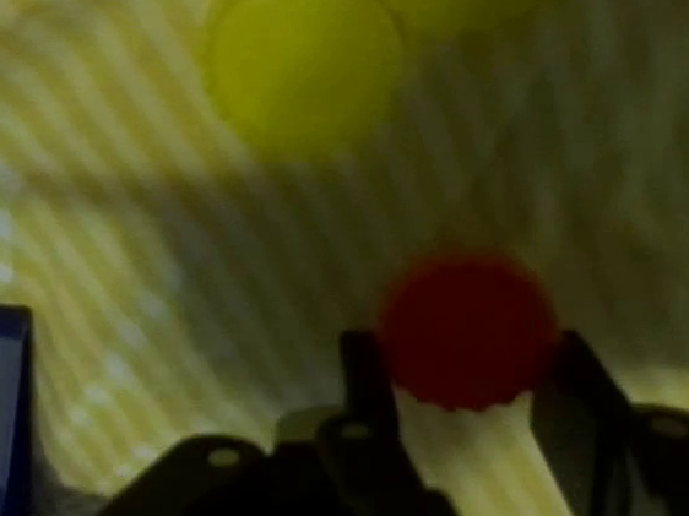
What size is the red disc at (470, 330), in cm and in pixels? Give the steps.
Real size ≈ 2.9 cm
Endpoints: (386, 357), (549, 306)
Size in the image = √((549 − 386)² + (357 − 306)²) = 171 px
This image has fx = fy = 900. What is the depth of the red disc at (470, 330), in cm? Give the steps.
Distance from the camera = focal length × real size / size in the image = 900 × 2.9 / 171 = 15.3 cm
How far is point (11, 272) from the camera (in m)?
0.167
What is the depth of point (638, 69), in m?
0.139
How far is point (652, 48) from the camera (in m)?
0.137
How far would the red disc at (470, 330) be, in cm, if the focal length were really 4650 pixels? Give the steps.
Distance from the camera = focal length × real size / size in the image = 4650 × 2.9 / 171 = 78.9 cm
